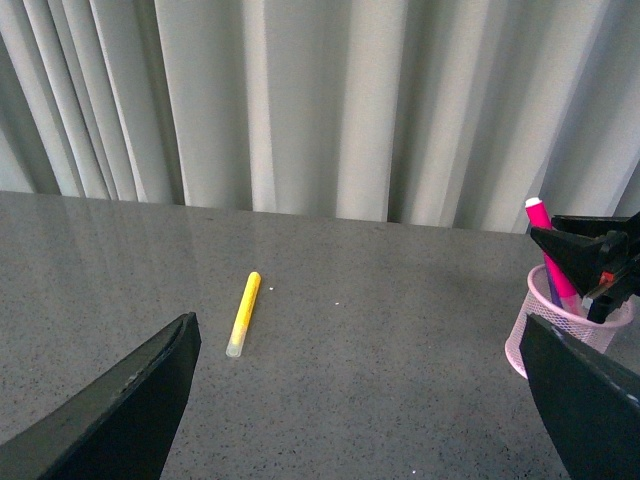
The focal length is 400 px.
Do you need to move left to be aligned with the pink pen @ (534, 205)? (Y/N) N
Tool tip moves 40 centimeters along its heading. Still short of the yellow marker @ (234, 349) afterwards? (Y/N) N
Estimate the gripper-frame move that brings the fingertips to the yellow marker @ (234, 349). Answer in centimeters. left 9.8 centimeters; down 23.2 centimeters; forward 22.9 centimeters
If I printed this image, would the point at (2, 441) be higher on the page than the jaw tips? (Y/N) N
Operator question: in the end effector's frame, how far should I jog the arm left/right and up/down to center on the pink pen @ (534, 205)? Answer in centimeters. right 17.2 centimeters; down 6.8 centimeters
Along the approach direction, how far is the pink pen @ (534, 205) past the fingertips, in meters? 0.228 meters
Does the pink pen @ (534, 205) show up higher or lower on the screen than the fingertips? higher
